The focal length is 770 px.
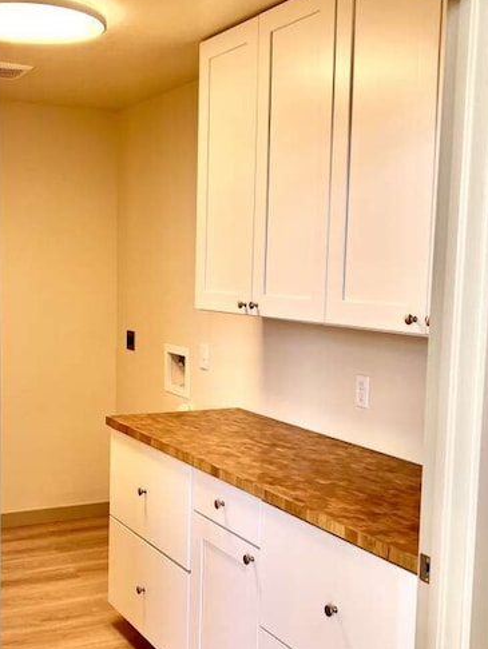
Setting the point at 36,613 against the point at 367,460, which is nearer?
the point at 367,460

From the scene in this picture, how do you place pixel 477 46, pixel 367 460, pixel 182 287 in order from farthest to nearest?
pixel 182 287 > pixel 367 460 > pixel 477 46

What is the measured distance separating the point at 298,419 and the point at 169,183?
162cm

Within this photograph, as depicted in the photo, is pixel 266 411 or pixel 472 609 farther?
pixel 266 411

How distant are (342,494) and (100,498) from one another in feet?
9.47

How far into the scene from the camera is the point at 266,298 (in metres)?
2.71

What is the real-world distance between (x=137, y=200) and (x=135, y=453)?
1.85m

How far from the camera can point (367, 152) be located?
7.34 feet

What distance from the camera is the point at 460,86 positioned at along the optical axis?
1478mm

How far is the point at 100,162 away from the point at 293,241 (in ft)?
7.62

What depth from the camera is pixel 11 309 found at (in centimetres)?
434

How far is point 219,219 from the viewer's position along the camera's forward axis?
9.79ft

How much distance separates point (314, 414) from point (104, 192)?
2278 millimetres

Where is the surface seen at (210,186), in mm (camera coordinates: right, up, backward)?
(-134, 541, -3044)

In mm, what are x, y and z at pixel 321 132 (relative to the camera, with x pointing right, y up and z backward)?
(234, 589, -2427)

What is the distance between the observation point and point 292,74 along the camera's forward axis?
8.37 feet

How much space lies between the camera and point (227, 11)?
2669 mm

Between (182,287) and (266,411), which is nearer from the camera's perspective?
(266,411)

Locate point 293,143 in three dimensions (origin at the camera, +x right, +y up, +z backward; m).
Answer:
(0.16, 0.59, -2.56)

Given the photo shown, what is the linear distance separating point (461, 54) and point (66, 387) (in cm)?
349

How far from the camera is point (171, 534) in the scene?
276 centimetres

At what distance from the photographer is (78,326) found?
455 centimetres

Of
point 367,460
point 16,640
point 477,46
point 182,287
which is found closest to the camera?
point 477,46
